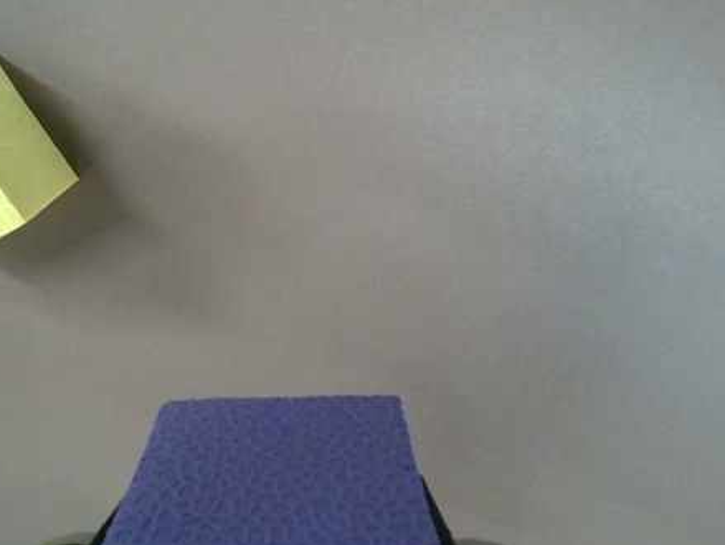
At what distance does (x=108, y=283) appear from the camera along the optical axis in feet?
0.910

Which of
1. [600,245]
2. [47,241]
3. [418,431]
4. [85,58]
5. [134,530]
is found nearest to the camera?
[134,530]

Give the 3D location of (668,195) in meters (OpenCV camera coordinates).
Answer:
(0.135, -0.034, 0.291)

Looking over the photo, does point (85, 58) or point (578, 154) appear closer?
point (85, 58)

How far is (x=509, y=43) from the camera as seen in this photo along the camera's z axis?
0.259 meters

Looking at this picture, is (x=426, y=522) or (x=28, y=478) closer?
(x=426, y=522)

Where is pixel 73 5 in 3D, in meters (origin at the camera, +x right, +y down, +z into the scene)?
(-0.109, -0.101, 0.235)

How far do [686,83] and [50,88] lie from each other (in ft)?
0.847

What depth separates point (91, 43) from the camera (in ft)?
0.790

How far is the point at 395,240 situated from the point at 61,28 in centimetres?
15.8

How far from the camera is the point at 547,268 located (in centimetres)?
29.8

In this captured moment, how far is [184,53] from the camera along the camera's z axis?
9.69 inches

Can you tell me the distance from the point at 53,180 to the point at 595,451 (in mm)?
292

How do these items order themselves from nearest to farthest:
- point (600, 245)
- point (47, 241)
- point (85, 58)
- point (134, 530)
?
point (134, 530) < point (85, 58) < point (47, 241) < point (600, 245)

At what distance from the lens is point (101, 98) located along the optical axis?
0.816 ft

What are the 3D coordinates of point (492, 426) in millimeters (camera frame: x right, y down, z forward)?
(66, 79, 329)

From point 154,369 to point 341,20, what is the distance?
0.575 ft

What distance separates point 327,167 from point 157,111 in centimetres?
7.2

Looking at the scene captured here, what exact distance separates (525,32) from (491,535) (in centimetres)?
26.1

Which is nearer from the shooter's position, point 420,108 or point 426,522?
point 426,522

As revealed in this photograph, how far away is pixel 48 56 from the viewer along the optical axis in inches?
9.48

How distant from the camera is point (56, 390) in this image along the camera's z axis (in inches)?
11.59

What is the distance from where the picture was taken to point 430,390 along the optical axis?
1.038 feet
